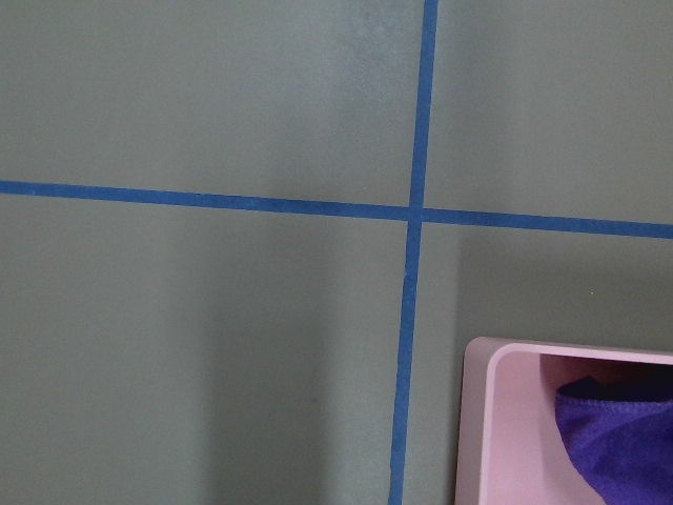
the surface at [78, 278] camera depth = 0.365 m
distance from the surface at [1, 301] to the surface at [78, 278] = 0.063 m
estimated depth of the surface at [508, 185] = 0.351 m
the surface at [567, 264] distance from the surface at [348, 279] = 0.156 m
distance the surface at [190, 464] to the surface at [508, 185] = 0.307 m
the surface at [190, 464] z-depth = 0.354 m
